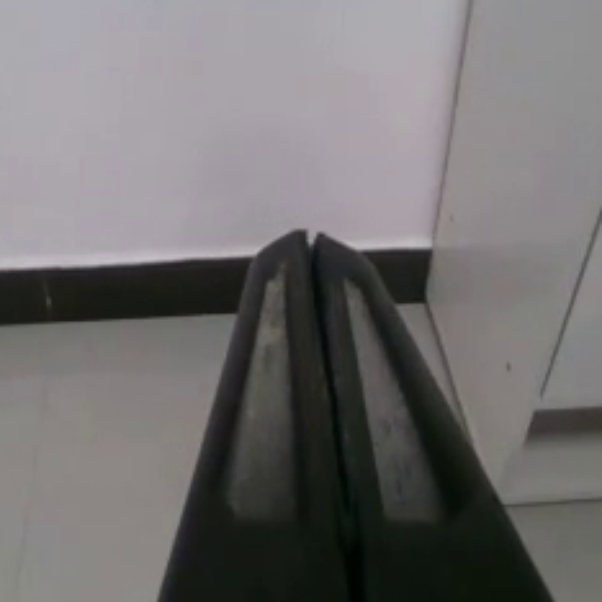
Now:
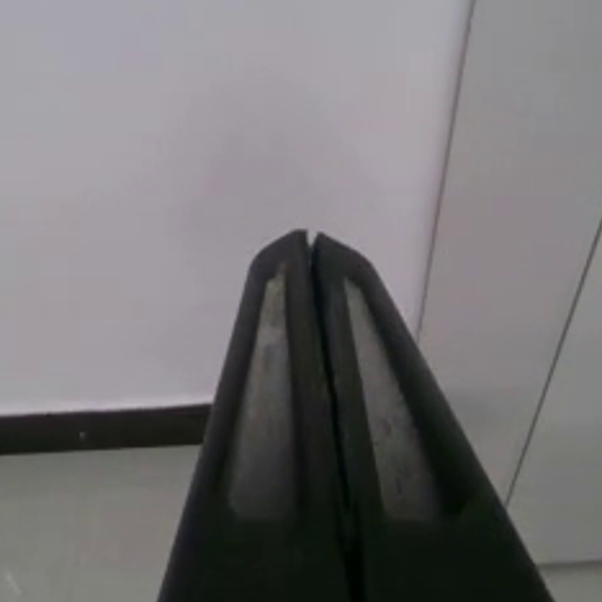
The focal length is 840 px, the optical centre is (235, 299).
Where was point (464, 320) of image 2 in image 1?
[512, 95]
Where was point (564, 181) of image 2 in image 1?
out of view
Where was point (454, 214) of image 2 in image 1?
out of view
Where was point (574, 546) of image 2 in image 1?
out of view
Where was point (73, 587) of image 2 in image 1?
[33, 470]
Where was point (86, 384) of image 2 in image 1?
[51, 234]
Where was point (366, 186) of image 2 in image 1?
out of view
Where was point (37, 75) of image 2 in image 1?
out of view
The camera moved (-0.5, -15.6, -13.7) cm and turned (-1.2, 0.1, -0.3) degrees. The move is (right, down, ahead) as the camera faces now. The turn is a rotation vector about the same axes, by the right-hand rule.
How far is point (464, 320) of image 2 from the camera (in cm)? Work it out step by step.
In image 1: (512, 95)
Lens distortion: small
With the camera's turn undone = (512, 95) rotated by (1.2, -0.1, 0.3) degrees = (513, 78)
Parallax in y = 78 - 320 = -242 px
Pixels from centre = 78 - 299 = -221 px
Depth = (focal length * move down - pixels from centre * move ahead) / parallax = (840 * (-15.6) - (-221) * (-13.7)) / (-242) = (-13104 - 3027.7) / (-242) = -16131.7 / (-242) = 66.7 cm
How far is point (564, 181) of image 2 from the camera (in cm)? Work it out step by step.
In image 1: out of view, so can't triangulate
Depth: about 46.8 cm
